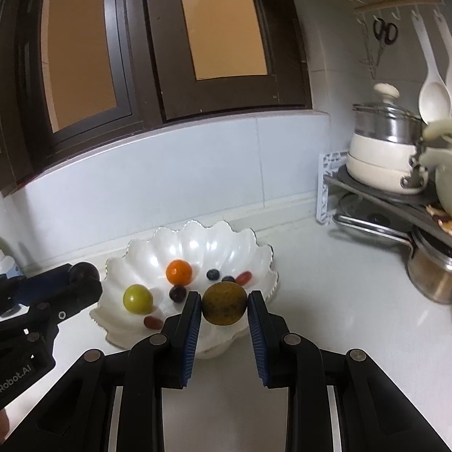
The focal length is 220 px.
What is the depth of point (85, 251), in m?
0.436
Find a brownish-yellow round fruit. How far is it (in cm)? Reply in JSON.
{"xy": [223, 299], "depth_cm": 11.8}
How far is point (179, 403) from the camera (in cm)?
20.8
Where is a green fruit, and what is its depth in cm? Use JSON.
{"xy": [137, 299], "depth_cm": 30.8}
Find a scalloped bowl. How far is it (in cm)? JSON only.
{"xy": [217, 247], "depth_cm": 40.9}
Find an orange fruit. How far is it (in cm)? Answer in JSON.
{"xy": [179, 271], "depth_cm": 35.7}
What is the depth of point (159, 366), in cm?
6.8
